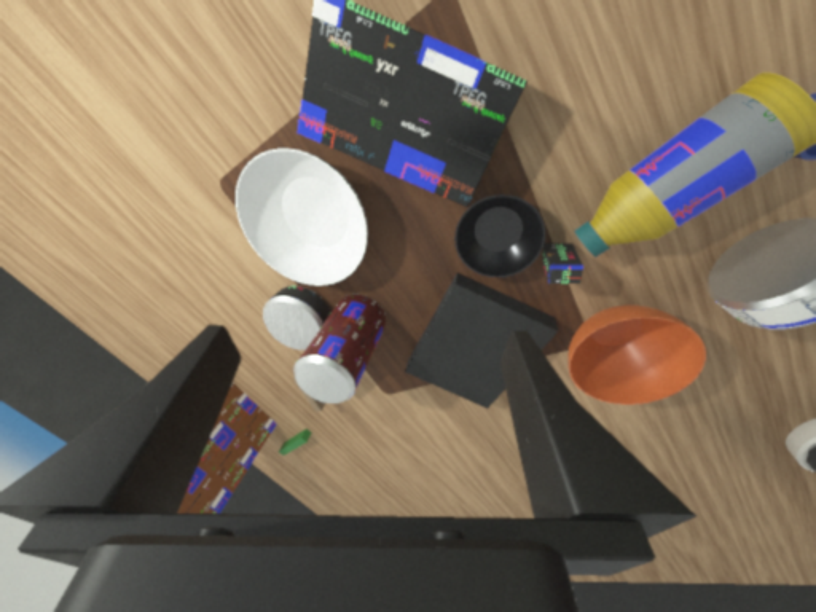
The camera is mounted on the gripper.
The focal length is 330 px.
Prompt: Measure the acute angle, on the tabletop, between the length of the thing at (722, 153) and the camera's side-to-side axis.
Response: ~48 degrees

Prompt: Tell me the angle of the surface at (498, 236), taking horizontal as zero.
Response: ~0 degrees

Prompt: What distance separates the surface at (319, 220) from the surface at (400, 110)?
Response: ~15.1cm

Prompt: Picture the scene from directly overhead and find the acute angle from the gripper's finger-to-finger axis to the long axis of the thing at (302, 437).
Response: ~48 degrees

